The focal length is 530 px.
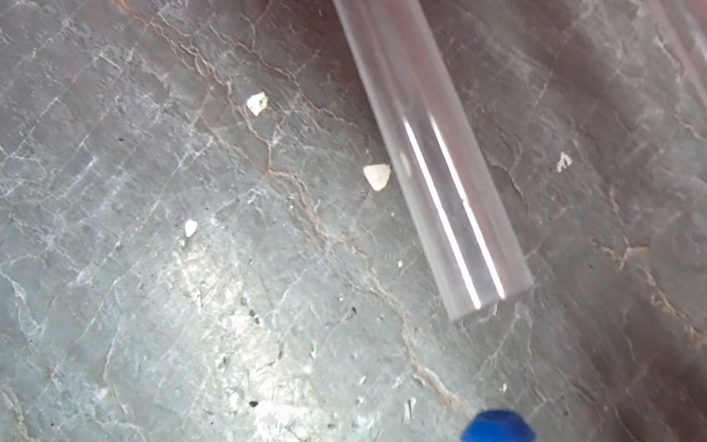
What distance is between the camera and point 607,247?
5.86 inches

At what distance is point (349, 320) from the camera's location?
17.2cm

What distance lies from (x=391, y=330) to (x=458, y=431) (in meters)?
0.035

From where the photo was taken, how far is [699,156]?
0.143 meters

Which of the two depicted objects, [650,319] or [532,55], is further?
[532,55]

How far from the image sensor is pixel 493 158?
0.541ft

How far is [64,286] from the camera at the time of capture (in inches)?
8.16

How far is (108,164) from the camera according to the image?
21.0 centimetres

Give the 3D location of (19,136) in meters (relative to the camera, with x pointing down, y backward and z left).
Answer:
(-0.028, -0.224, 0.113)

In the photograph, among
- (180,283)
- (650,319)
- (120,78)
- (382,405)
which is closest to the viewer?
(650,319)

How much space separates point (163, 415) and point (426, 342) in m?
0.086

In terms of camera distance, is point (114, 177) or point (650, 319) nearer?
point (650, 319)

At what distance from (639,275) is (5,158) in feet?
0.724

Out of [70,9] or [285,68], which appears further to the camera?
[70,9]

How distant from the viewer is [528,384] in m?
0.151

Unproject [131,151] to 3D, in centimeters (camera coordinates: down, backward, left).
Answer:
(-2.2, -20.8, 7.2)

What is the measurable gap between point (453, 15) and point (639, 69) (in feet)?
0.213

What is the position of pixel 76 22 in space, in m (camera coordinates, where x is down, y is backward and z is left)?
(-0.068, -0.225, 0.096)

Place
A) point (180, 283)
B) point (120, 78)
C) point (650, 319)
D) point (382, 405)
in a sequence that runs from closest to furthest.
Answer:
1. point (650, 319)
2. point (382, 405)
3. point (180, 283)
4. point (120, 78)

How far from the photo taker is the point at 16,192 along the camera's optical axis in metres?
0.220

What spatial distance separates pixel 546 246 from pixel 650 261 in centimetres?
3.2

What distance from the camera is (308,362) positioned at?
6.87 inches

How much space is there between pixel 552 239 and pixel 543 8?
7.4 cm
